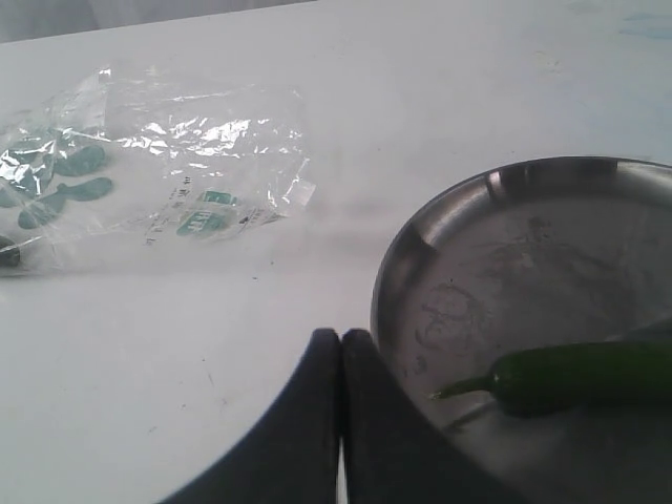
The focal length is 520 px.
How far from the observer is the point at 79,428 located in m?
0.245

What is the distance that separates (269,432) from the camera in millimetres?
75

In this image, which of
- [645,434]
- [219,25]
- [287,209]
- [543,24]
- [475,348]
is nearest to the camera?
[645,434]

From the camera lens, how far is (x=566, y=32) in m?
0.515

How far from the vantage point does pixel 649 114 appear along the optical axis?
394 mm

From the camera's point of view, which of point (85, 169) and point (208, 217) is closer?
point (208, 217)

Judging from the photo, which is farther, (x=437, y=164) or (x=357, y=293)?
(x=437, y=164)

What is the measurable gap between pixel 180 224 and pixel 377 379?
10.94 inches

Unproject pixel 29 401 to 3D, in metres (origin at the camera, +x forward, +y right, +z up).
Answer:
(0.259, -0.151, -0.086)

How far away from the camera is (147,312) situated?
11.60 inches

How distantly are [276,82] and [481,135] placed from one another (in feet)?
0.683

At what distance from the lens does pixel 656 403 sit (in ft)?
0.724

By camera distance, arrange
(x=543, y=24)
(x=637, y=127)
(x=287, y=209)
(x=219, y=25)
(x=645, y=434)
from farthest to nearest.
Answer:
(x=219, y=25)
(x=543, y=24)
(x=637, y=127)
(x=287, y=209)
(x=645, y=434)

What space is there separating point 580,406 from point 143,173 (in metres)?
0.318

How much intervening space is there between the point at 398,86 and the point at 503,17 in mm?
181

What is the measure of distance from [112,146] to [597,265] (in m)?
0.348

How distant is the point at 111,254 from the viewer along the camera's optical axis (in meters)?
0.333

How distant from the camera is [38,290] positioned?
31.6 centimetres

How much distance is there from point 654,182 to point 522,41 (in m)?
0.249

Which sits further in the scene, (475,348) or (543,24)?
(543,24)

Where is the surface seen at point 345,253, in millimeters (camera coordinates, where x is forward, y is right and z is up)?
(313, 7, -15)

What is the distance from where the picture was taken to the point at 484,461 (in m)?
0.213

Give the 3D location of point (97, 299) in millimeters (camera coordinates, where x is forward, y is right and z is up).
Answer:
(306, -139, -42)
